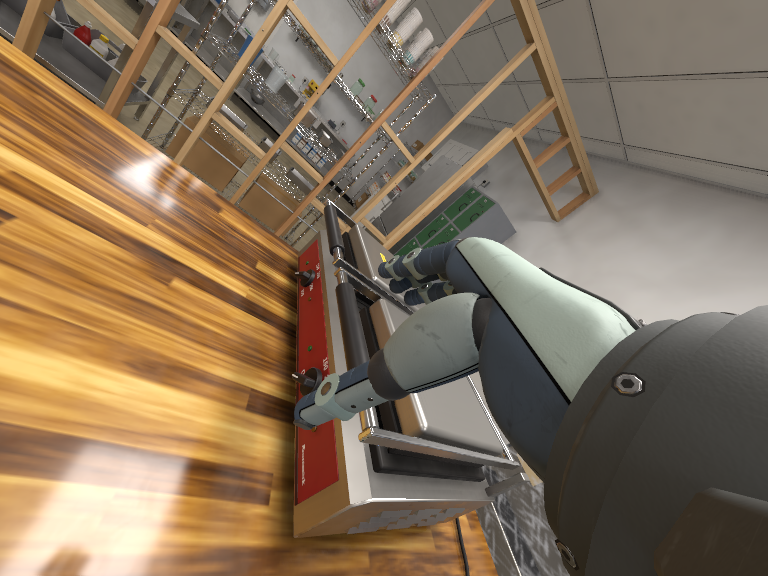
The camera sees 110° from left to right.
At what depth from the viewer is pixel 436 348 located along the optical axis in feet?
0.26

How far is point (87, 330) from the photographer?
291mm

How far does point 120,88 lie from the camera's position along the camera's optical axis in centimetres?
154.8

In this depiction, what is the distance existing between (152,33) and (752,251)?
141.10 inches

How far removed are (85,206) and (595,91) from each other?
10.361ft

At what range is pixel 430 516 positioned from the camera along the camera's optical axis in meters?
0.41

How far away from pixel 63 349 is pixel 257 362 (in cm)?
20.8

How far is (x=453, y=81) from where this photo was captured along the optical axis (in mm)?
4391

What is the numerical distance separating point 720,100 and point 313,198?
252.6cm

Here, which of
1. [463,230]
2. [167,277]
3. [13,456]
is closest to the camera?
[13,456]

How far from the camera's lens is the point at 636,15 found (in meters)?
1.56

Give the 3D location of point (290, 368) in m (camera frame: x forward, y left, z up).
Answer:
(0.474, 0.164, -0.141)

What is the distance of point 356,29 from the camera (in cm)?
456.3

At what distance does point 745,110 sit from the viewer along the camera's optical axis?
145.0 centimetres

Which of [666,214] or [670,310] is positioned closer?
[670,310]

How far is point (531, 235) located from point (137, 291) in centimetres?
303.0

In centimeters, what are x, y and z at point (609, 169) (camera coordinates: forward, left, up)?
(252.4, -211.1, 110.9)

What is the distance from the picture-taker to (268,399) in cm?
40.3

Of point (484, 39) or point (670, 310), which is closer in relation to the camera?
point (670, 310)

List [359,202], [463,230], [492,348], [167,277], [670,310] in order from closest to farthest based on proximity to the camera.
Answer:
[492,348]
[167,277]
[670,310]
[463,230]
[359,202]

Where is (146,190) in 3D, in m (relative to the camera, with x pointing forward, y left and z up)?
(0.483, 0.426, 0.175)

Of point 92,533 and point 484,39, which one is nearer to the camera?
point 92,533

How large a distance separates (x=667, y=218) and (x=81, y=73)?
159.74 inches
